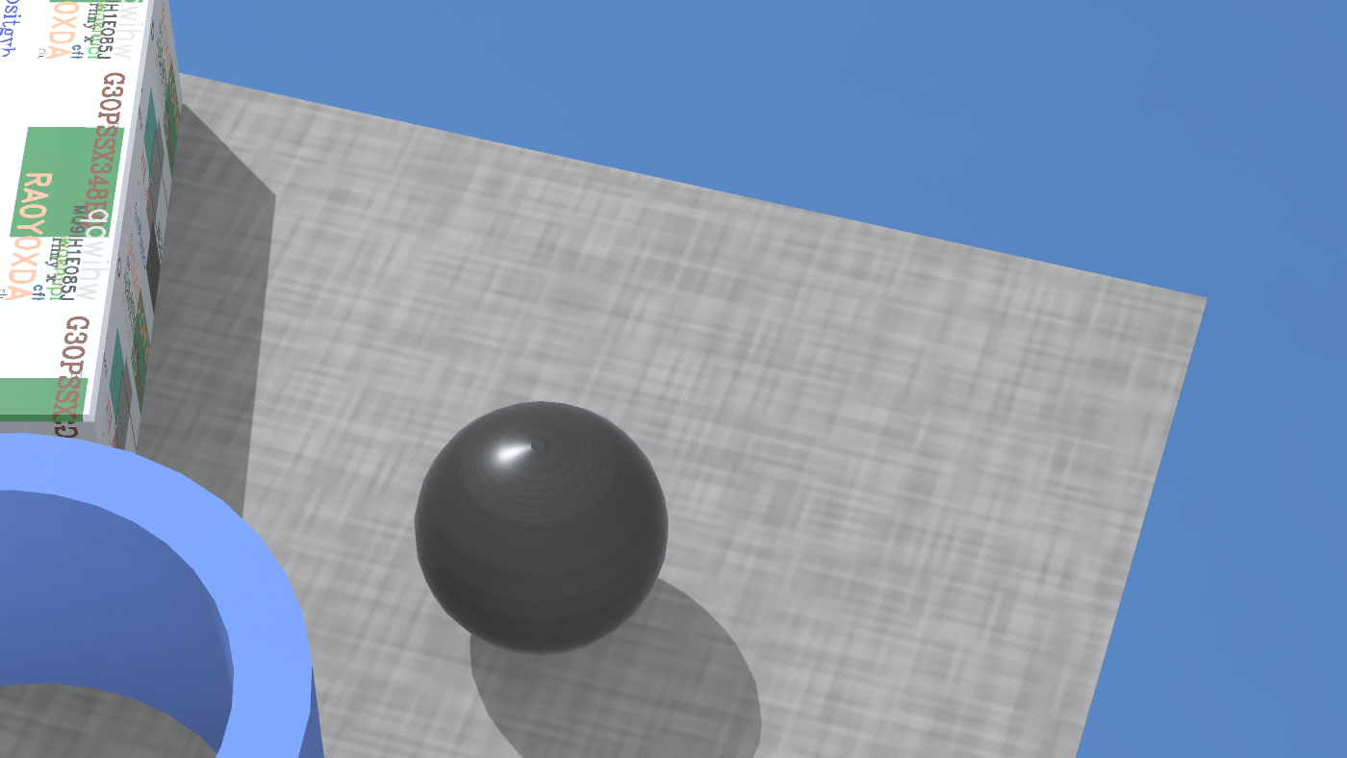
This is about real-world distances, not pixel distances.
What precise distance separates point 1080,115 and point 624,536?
106.7 centimetres

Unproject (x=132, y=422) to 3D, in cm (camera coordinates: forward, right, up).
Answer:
(60.4, -9.0, -0.7)

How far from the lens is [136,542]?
1.776 ft

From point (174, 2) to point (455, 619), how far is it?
1.116m

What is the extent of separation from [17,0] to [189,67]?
100.1cm

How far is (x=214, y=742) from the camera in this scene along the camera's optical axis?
56.7 centimetres

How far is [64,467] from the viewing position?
54.5 cm

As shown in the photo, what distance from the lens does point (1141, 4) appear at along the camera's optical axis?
1.646 metres

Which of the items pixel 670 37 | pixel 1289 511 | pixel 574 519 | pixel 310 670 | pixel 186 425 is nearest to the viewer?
pixel 310 670

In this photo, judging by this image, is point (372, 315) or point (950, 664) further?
point (372, 315)

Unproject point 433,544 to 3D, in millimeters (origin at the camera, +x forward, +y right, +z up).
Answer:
(561, -37, -26)

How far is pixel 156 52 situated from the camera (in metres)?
0.631

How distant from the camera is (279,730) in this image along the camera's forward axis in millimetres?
513

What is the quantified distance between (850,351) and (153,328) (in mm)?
120

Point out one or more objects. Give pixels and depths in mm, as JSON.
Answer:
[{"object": "ball", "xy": [541, 528], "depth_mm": 553}]

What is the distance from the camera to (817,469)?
0.607m

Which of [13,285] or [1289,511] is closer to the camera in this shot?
[13,285]

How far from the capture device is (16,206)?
59.5cm
